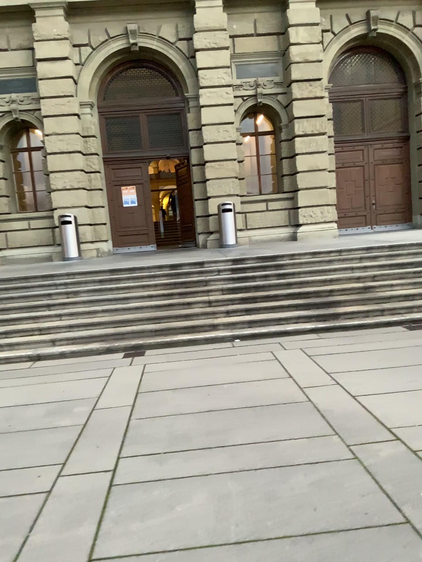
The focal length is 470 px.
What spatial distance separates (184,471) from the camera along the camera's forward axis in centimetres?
319

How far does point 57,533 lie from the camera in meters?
2.63

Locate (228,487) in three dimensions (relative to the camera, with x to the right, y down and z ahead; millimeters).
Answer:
(117, 1346, 2953)

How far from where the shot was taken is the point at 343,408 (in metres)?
4.08

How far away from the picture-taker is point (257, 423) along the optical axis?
3902 millimetres

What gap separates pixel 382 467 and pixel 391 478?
14cm

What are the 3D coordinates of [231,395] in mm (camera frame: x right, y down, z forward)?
(205, 1189, 4609)

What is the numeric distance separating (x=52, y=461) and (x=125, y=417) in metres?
0.86

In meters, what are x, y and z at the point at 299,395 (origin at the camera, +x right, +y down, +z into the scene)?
(0.85, 1.15, 4.47)

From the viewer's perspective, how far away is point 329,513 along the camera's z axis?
262 cm

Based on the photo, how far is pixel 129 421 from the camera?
4.14 metres

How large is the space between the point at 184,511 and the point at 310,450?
42.8 inches

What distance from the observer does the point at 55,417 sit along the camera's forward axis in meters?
4.36

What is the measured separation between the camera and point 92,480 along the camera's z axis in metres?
3.17

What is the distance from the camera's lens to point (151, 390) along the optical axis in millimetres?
4887
